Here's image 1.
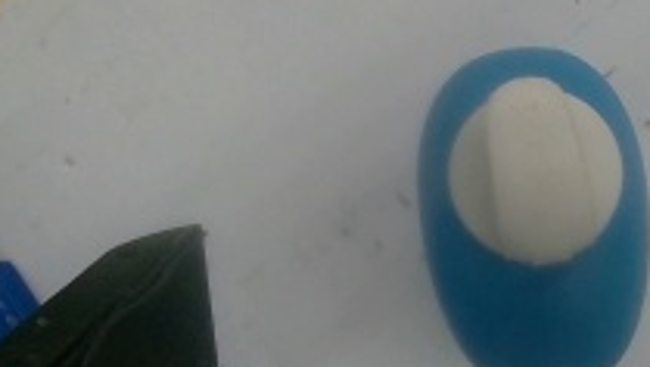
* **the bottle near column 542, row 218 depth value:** 12 cm
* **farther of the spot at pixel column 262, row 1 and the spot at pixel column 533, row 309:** the spot at pixel column 262, row 1
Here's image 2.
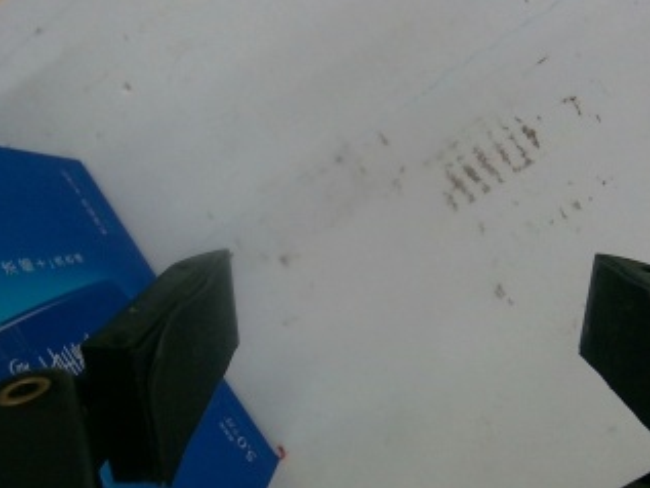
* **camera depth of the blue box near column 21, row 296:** 20 cm
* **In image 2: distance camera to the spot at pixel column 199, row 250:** 31 cm
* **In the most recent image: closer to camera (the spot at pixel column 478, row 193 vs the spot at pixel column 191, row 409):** the spot at pixel column 191, row 409
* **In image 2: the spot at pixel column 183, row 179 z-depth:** 31 cm
